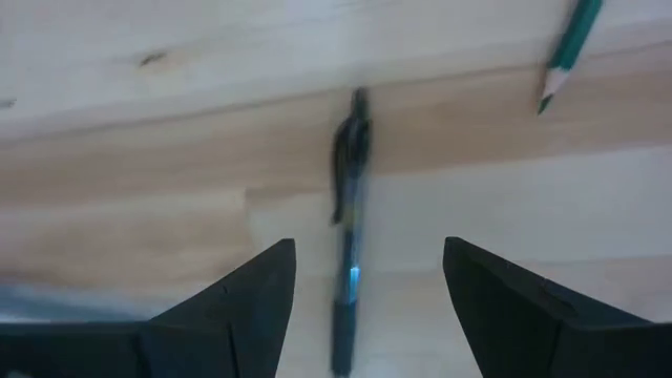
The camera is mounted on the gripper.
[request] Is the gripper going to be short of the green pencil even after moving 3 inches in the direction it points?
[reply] No
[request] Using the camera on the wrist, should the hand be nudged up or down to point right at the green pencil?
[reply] Up
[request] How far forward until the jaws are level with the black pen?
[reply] 1.4 inches
